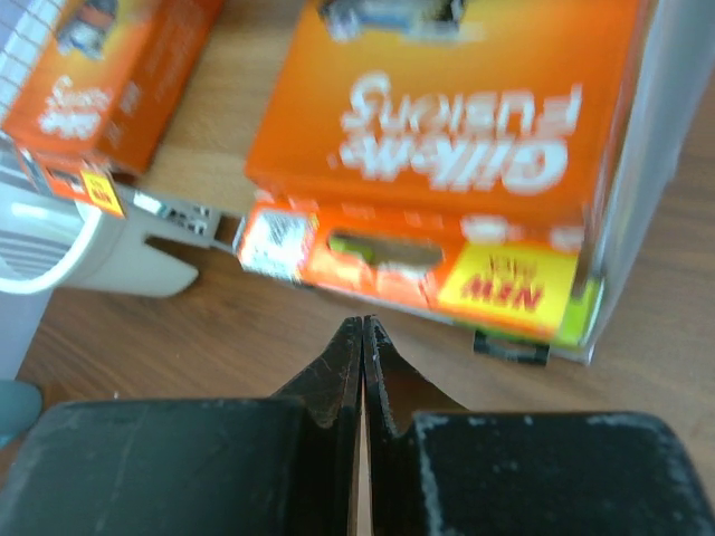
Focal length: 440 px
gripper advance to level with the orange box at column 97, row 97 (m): 0.10
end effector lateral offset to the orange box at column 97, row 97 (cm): 12 to the left
